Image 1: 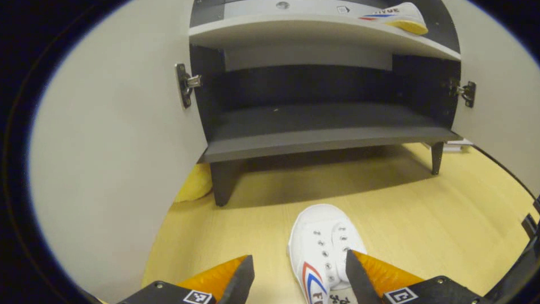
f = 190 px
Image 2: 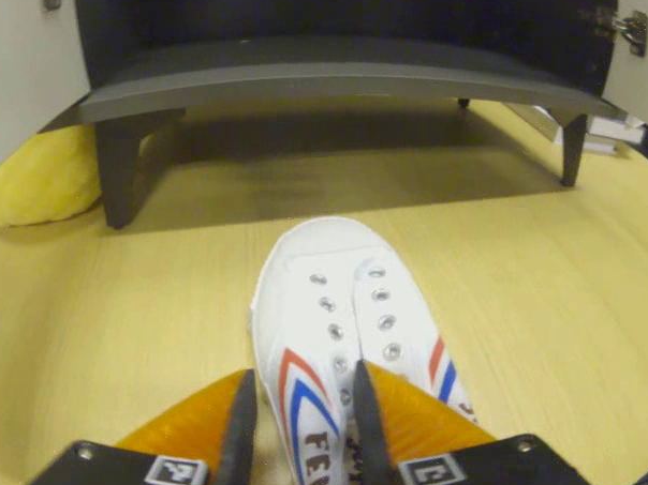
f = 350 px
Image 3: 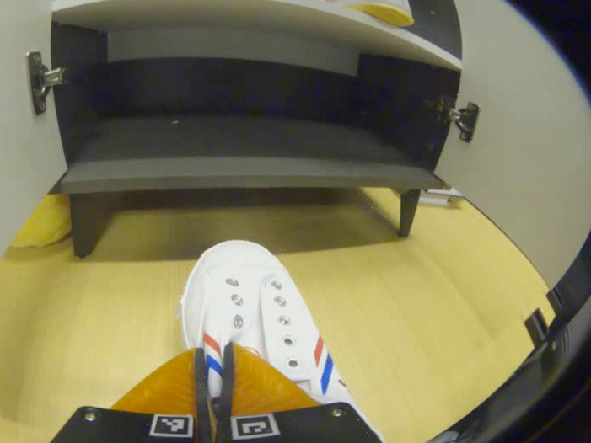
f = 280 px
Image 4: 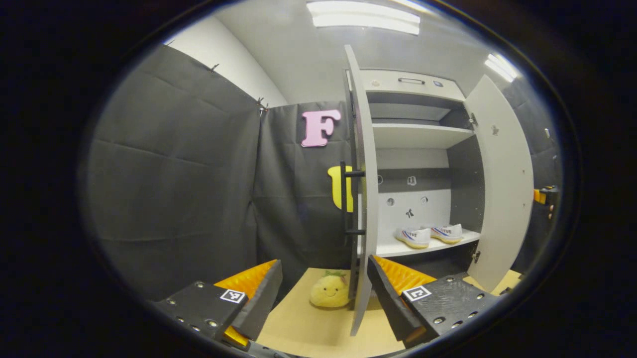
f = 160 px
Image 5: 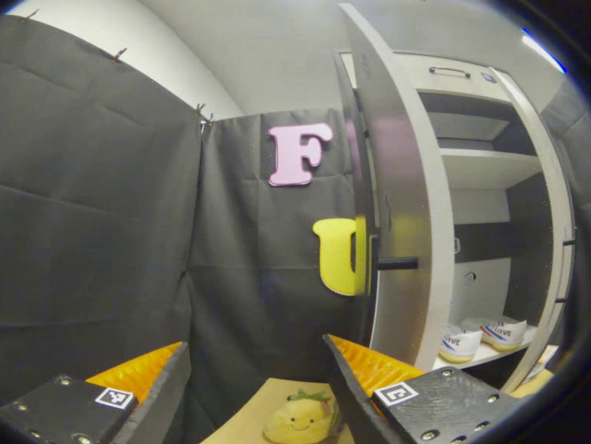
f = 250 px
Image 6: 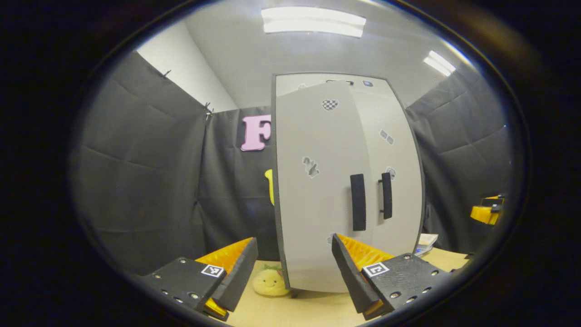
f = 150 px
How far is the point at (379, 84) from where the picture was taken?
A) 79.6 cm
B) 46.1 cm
B) 46.1 cm
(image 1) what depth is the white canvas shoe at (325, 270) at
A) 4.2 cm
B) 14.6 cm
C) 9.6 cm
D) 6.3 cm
B) 14.6 cm
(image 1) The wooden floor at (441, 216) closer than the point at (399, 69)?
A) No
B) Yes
B) Yes
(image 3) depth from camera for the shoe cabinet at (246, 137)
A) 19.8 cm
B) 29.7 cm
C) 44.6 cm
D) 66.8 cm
B) 29.7 cm
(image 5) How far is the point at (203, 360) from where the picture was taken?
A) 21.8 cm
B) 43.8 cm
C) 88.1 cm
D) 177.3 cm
C) 88.1 cm
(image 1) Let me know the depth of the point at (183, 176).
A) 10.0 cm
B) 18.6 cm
B) 18.6 cm
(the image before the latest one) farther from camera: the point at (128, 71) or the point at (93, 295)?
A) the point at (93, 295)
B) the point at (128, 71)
B) the point at (128, 71)
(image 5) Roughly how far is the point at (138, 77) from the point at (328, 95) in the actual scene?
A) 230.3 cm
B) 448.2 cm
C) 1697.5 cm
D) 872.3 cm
A) 230.3 cm
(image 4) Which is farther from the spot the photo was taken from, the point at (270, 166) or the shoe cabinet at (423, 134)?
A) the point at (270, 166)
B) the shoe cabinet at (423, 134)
A) the point at (270, 166)
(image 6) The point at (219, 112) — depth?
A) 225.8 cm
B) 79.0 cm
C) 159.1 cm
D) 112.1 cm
D) 112.1 cm
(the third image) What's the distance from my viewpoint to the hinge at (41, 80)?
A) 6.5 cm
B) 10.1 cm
B) 10.1 cm
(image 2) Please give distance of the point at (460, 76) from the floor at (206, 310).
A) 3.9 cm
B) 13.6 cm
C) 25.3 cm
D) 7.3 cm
C) 25.3 cm
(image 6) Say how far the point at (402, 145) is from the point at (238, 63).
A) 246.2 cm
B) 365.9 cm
A) 246.2 cm
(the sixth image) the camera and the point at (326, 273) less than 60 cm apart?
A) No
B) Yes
B) Yes
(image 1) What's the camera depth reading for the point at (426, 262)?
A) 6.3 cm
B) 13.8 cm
B) 13.8 cm
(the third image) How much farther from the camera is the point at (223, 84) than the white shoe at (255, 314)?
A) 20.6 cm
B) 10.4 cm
A) 20.6 cm
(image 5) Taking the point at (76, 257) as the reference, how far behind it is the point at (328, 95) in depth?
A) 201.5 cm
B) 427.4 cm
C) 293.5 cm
A) 201.5 cm
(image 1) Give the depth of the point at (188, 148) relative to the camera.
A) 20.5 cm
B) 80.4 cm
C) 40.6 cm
A) 20.5 cm
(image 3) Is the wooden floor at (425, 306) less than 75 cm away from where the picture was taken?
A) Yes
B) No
A) Yes
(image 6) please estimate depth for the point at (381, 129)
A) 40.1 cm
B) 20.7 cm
A) 40.1 cm
